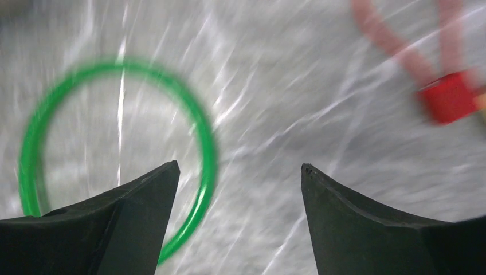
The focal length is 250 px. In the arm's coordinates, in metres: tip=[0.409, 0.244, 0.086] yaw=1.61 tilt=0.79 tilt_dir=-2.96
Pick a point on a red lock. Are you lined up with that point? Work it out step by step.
Red lock: pixel (447, 97)
Spot straight below the gripper: (253, 149)
Gap right in the picture: about 0.148 m
Gap up in the picture: about 0.044 m
Picture right, in the arm's axes = (cos(yaw), sin(yaw)) = (cos(1.61), sin(1.61)) = (-0.039, 0.999)
Picture up, in the arm's axes = (-sin(yaw), cos(yaw)) = (-0.999, -0.039)
Move = gap right * picture right + gap up * picture up = 0.148 * (-0.039, 0.999) + 0.044 * (-0.999, -0.039) = (-0.050, 0.146) m
Target = tip + move = (0.409, 0.244) + (-0.050, 0.146) = (0.359, 0.390) m
Length of the move = sqrt((-0.050)^2 + 0.146^2) = 0.154 m
Lined up (within 0.02 m)? 0.154 >= 0.02, so no
